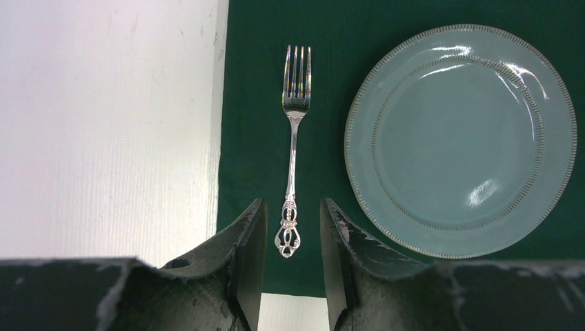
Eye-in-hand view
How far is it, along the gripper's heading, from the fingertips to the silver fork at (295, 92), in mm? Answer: Approx. 158 mm.
